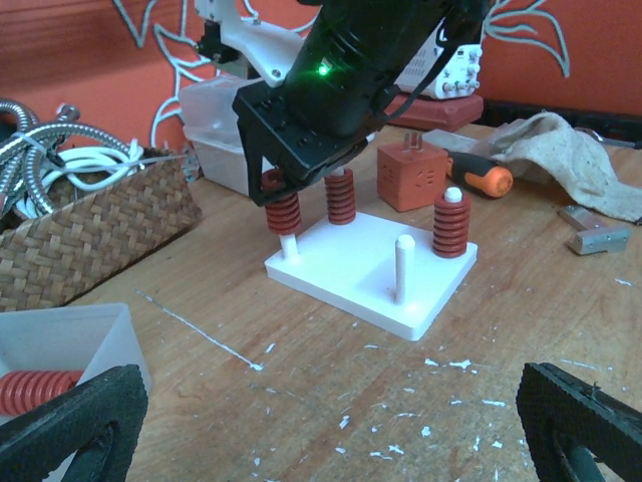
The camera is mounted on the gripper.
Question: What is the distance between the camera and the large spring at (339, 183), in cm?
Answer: 38.1 centimeters

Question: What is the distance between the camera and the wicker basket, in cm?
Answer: 34.7 centimeters

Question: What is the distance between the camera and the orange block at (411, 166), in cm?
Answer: 41.2 centimeters

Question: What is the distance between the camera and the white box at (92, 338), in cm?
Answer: 26.3 centimeters

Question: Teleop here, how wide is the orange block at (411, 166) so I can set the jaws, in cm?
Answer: 7.6 centimeters

